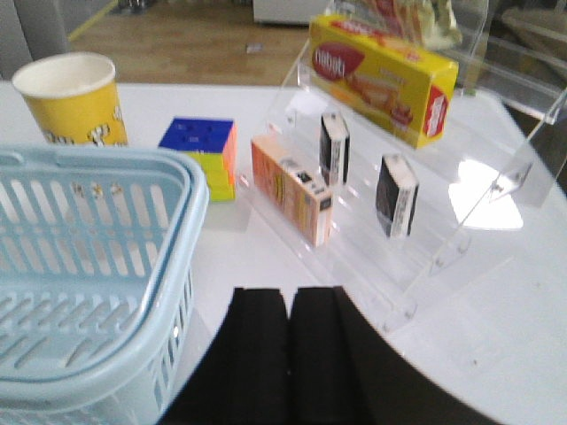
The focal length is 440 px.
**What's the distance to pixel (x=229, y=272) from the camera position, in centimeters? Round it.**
52 centimeters.

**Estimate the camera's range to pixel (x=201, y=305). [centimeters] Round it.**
49 centimeters.

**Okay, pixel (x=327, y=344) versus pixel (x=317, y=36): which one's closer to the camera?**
Pixel (x=327, y=344).

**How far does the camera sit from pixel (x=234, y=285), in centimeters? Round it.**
51 centimeters.

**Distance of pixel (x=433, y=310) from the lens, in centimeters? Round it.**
48 centimeters.

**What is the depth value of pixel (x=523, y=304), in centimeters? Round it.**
49 centimeters.

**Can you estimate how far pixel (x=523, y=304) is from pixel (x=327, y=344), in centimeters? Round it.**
48 centimeters.

